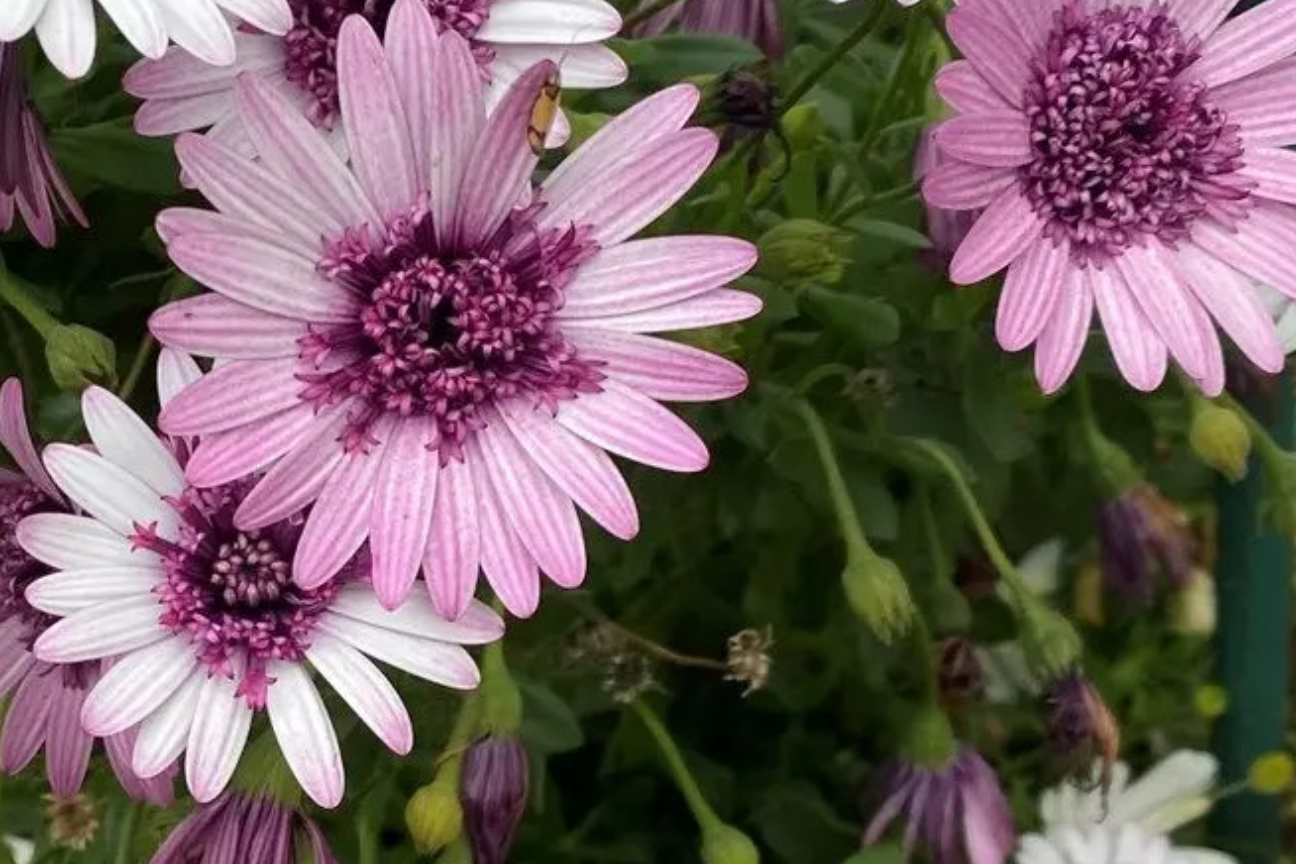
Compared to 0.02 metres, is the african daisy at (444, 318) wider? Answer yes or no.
Yes
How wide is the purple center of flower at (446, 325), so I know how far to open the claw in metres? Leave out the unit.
0.031
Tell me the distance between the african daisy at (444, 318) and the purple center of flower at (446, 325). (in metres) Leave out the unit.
0.001
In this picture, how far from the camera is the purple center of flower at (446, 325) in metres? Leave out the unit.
0.323
